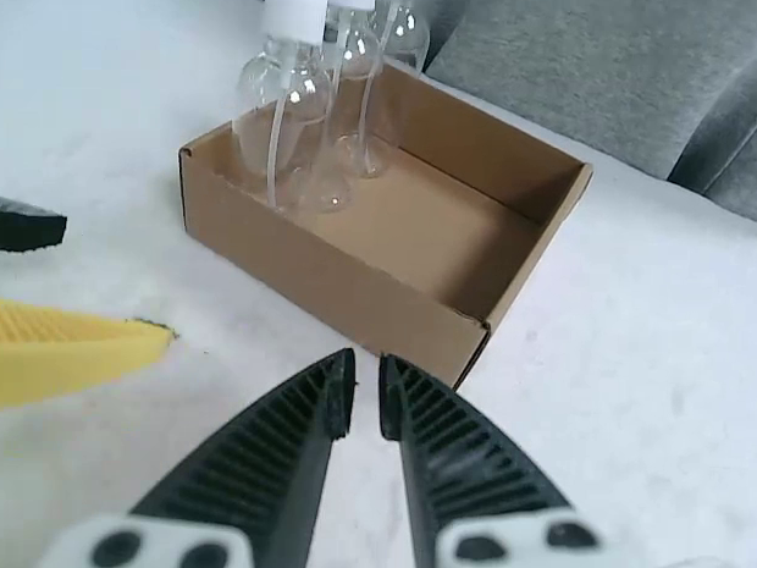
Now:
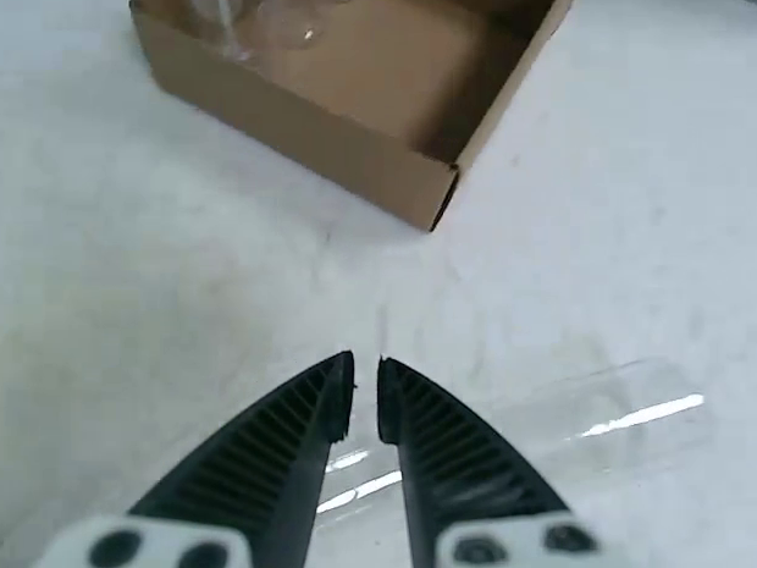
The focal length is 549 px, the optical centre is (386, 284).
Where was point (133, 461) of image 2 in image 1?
out of view
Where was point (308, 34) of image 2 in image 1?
[334, 202]
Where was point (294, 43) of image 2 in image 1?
[324, 207]
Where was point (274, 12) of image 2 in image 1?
[307, 180]
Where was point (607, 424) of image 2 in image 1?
out of view
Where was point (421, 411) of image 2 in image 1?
on the gripper
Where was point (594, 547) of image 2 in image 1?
on the gripper
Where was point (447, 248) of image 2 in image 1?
hidden
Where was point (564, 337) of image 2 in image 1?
hidden
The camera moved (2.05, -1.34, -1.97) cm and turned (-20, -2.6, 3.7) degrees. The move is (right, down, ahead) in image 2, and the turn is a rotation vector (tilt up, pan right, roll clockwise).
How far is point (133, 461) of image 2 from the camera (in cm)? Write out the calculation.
Same point in image 1: out of view, so can't triangulate
Depth by eye ≈ 19.5 cm
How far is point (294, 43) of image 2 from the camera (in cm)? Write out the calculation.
Same point in image 1: (324, 207)
Lens distortion: small
Corrected for the turn = (324, 207) rotated by (20, 2.6, -3.7) degrees = (331, -3)
Shift in y = -3 - 43 = -46 px
Pixels from centre = -3 - 284 = -287 px
Depth = (focal length * move down - pixels from centre * move ahead) / shift = (549 * (-1.34) - (-287) * (-1.97)) / (-46) = (-735.66 - 565.39) / (-46) = -1301.05 / (-46) = 28.3 cm
